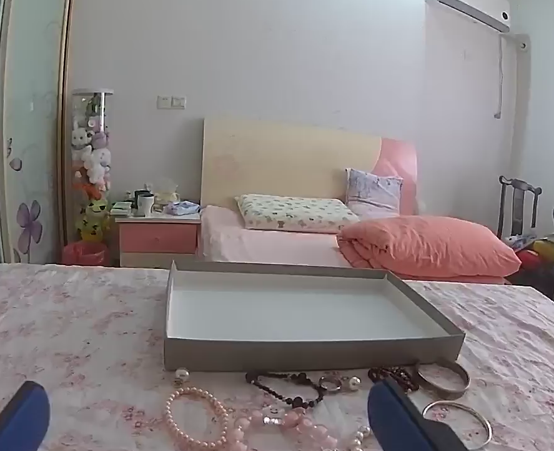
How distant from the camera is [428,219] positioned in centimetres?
159.0

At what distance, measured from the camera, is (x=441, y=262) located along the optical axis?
1.352 m

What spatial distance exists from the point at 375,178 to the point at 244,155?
33.14 inches

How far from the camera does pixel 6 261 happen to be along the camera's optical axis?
1.358 m

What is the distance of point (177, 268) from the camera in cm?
50.0

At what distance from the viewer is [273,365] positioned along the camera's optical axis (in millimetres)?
333

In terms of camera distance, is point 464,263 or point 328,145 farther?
point 328,145

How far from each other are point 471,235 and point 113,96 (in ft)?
6.731

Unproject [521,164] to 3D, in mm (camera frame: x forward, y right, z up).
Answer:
(2808, 2134, 593)

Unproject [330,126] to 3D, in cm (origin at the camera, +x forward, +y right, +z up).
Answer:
(247.8, 36.6, 65.4)

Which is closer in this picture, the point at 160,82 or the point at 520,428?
the point at 520,428

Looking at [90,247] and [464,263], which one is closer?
[464,263]

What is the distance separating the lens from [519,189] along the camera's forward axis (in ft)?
7.923

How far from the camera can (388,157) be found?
253.5cm

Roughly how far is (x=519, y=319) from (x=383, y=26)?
8.096ft

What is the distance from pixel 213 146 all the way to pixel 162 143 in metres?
0.316

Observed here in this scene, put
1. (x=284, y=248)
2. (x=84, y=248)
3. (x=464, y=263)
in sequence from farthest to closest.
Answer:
(x=84, y=248)
(x=284, y=248)
(x=464, y=263)

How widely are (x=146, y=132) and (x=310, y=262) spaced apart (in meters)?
1.317

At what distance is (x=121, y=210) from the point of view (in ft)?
6.605

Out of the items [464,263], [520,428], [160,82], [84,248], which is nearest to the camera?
[520,428]

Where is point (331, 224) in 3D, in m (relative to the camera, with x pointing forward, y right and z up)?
(2.041, 0.290, 0.010)

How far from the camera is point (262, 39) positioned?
2.248 meters

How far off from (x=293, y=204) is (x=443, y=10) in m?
2.055
